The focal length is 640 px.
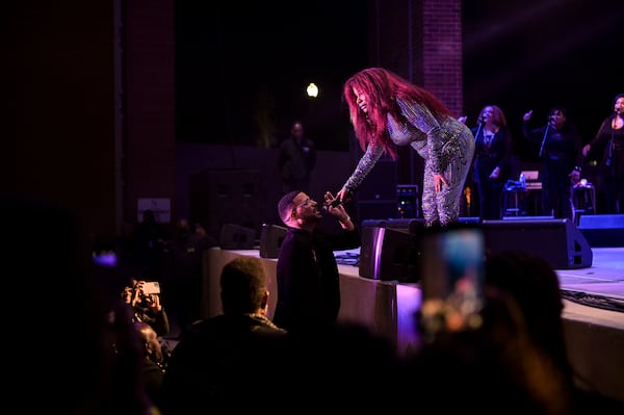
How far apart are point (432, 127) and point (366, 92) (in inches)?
16.5

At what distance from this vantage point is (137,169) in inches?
397

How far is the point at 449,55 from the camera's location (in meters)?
9.36

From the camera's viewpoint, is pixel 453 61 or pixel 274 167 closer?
pixel 453 61

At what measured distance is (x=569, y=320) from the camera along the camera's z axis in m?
2.38

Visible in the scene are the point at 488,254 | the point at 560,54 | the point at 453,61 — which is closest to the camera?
the point at 488,254

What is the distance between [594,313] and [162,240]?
23.3 feet

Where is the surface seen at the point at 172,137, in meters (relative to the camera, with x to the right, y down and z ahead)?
(-2.26, -1.13, 10.34)

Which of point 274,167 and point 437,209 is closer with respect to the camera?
point 437,209

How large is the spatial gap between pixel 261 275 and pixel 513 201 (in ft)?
29.6

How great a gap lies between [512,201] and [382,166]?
3296 mm

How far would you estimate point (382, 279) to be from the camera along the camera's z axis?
12.2 ft

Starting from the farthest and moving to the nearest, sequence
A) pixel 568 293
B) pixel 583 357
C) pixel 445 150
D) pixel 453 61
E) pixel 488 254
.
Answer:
pixel 453 61
pixel 445 150
pixel 568 293
pixel 583 357
pixel 488 254

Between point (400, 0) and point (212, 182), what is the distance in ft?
13.8

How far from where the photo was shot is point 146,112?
10.2 metres

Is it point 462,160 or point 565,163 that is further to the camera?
point 565,163

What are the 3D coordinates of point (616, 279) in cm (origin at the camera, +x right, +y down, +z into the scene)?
(183, 43, 386)

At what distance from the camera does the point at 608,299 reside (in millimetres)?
2861

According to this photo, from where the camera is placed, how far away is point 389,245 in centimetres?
372

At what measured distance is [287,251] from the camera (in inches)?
139

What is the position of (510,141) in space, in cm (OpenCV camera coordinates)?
(219, -73, 709)

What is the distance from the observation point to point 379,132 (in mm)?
3764

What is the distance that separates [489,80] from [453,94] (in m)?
2.35
